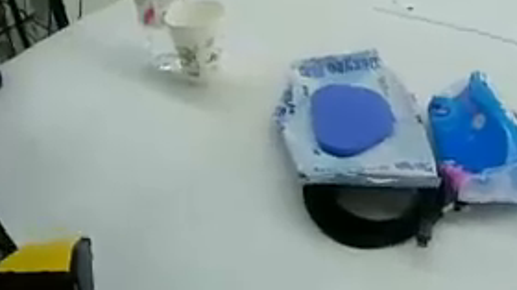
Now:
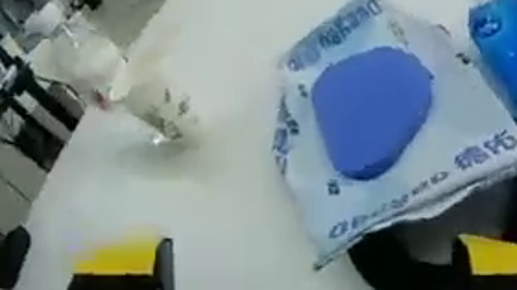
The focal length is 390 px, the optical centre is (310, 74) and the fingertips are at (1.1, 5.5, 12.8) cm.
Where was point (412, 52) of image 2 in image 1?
[388, 101]
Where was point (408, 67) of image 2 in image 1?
[382, 108]
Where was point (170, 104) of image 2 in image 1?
[207, 50]
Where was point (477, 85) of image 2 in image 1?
[421, 136]
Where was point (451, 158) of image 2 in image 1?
[392, 162]
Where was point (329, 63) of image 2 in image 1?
[330, 83]
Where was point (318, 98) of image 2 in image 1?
[315, 100]
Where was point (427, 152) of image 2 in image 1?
[379, 156]
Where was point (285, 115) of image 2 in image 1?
[288, 99]
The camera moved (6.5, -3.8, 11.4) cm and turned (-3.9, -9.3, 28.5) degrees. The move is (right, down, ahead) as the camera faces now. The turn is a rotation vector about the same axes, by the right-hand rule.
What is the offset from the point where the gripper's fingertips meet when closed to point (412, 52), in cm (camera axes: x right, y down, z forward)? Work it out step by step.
Match in image 1: (388, 101)
Lens distortion: small
Without the rotation = (388, 101) rotated by (3.9, 9.3, -28.5) degrees = (451, 18)
Disparity in x = 451 - 412 = 39 px
Pixels from centre = 451 - 310 = 141 px
Depth = (focal length * move right - pixels from centre * move ahead) / disparity = (390 * 6.5 - 141 * 11.4) / 39 = (2535 - 1607.4) / 39 = 927.6 / 39 = 23.8 cm
Right of the camera ~ 6.4 cm
Down from the camera ~ -1.4 cm
From the fingertips = (right, down, depth) - fingertips = (6.4, -1.4, 23.8) - (1.1, 5.5, 12.8) = (5.3, -6.9, 11.0) cm
Would the fingertips close on that exact spot? no
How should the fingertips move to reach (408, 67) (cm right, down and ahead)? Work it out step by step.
Match in image 1: (382, 108)
Lens distortion: small
Without the rotation = (382, 108) rotated by (3.9, 9.3, -28.5) degrees = (449, 27)
Disparity in x = 449 - 408 = 41 px
Pixels from centre = 449 - 310 = 139 px
Depth = (focal length * move right - pixels from centre * move ahead) / disparity = (390 * 6.5 - 139 * 11.4) / 41 = (2535 - 1584.6) / 41 = 950.4 / 41 = 23.2 cm
Right of the camera ~ 6.0 cm
Down from the camera ~ -0.4 cm
From the fingertips = (right, down, depth) - fingertips = (6.0, -0.4, 23.2) - (1.1, 5.5, 12.8) = (4.9, -5.9, 10.4) cm
Would the fingertips close on that exact spot? no
